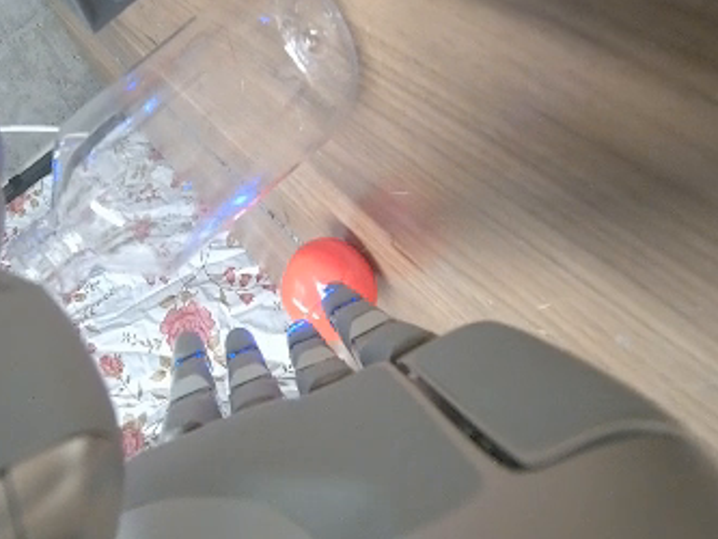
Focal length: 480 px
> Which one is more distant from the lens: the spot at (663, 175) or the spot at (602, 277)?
spot at (602, 277)
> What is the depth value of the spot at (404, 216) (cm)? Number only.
23.1
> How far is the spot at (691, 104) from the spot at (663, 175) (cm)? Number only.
1.7
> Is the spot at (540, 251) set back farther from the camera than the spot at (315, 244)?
No
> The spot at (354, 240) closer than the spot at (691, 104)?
No
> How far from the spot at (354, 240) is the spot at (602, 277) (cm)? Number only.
16.6
